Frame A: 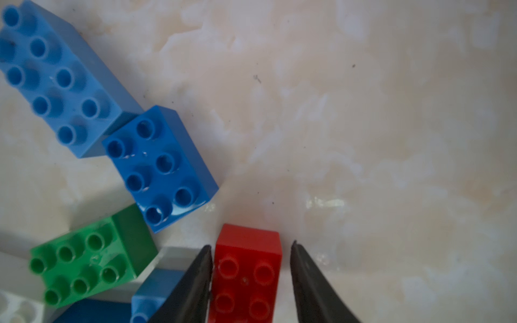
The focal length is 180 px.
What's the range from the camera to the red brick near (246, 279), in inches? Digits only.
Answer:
3.1
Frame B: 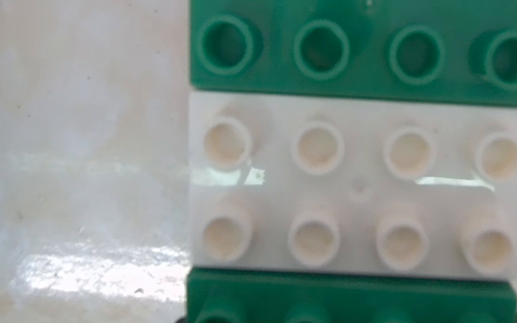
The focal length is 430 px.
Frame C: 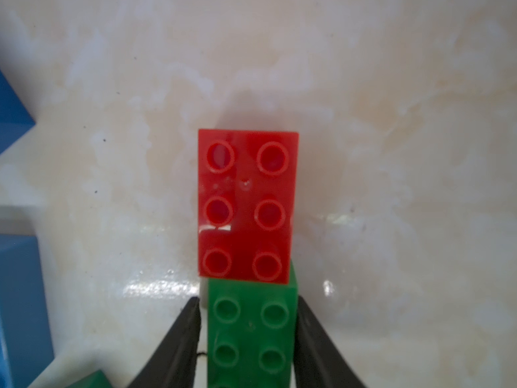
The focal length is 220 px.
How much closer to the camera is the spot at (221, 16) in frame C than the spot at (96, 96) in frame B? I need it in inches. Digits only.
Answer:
1.8
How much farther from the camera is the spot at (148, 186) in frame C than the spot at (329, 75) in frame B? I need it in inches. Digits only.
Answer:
0.9
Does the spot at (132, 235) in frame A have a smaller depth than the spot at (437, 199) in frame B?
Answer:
No
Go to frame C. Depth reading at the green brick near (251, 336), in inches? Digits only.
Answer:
3.1
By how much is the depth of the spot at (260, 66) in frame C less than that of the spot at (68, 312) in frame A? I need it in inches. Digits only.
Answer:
1.0
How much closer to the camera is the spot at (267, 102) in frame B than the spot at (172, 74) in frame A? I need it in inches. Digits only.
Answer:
0.9
